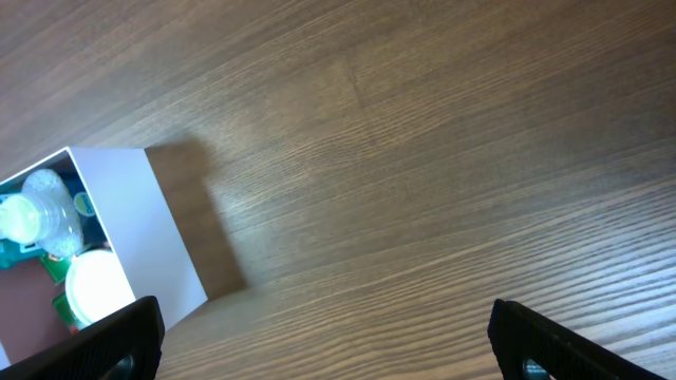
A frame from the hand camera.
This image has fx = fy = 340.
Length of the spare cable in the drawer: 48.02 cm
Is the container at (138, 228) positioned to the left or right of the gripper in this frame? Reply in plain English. The answer is left.
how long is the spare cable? 48.02 cm
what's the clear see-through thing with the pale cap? a plastic bottle
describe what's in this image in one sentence A white-sided box holding a clear bottle and other items sits at the left of a brown wood-grain surface, with two black gripper fingers at the bottom edge.
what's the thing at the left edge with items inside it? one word Box
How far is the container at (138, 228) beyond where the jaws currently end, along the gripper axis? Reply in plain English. About 21.9 cm.
